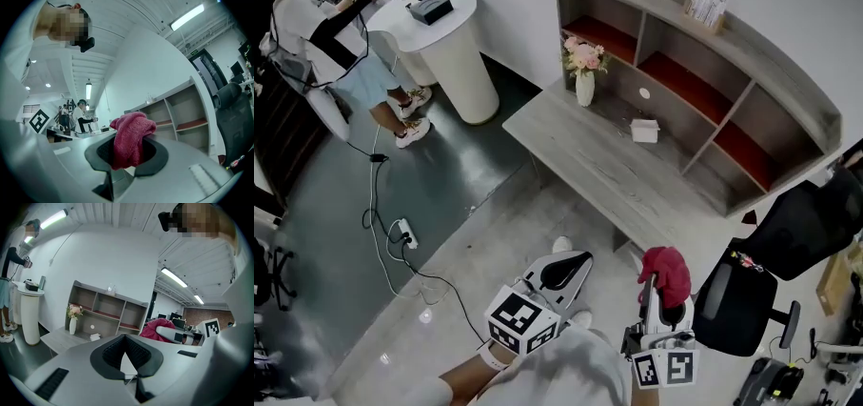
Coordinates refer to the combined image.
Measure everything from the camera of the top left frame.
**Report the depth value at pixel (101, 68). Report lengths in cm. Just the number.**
176

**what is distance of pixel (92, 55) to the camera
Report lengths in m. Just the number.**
1.10

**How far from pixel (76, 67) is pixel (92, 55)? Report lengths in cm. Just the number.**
73

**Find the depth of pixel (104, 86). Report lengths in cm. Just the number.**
213

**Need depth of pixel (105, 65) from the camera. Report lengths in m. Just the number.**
1.71

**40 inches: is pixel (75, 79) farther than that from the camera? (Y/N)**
Y

